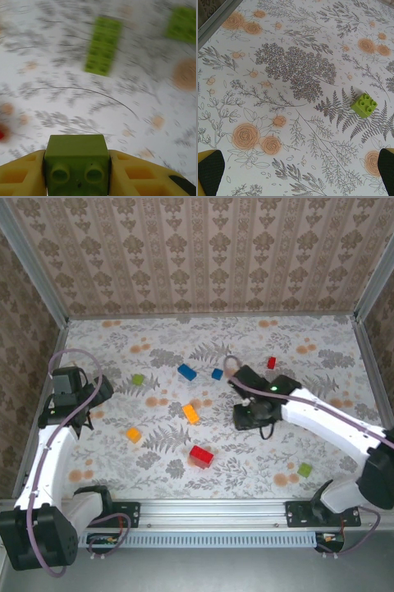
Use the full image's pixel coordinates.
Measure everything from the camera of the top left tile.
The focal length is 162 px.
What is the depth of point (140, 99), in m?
0.203
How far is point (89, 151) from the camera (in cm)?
8.0
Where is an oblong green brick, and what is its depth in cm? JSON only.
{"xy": [103, 45], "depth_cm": 18.8}
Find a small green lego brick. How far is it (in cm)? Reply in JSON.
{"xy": [75, 153], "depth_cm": 7.9}
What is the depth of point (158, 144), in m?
0.211
